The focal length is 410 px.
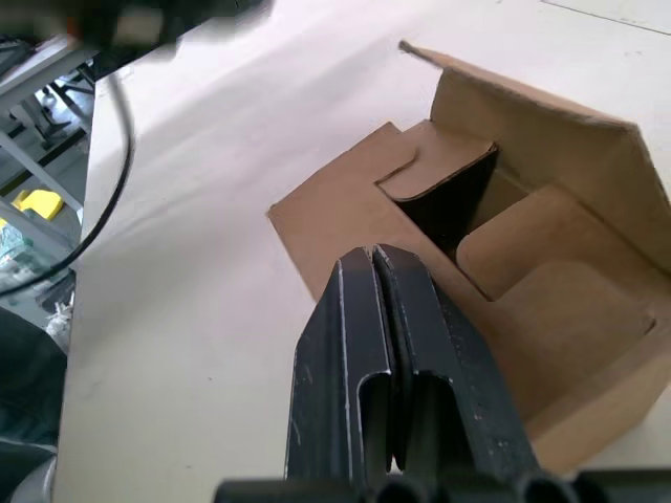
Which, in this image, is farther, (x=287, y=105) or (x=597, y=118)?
(x=287, y=105)

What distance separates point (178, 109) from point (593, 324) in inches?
15.66

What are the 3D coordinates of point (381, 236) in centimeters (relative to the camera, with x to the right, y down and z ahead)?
(1.2, -0.4, 11.9)

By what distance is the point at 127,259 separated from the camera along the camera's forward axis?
271 mm

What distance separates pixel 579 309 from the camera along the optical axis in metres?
0.084

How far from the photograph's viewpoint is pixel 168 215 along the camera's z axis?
0.932 ft

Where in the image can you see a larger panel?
[545, 135]

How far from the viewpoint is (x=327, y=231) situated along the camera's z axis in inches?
5.06

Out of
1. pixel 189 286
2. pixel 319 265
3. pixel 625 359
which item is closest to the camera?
pixel 625 359

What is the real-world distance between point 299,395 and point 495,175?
97mm

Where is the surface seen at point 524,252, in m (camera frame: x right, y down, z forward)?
(0.044, 0.001, 0.098)

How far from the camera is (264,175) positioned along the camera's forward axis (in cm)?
27.1

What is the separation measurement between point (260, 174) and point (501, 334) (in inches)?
8.56

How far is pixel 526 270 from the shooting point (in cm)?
9.4

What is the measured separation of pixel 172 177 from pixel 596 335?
30.1 cm

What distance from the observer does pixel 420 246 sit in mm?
111

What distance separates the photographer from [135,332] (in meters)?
0.228

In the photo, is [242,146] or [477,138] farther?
[242,146]
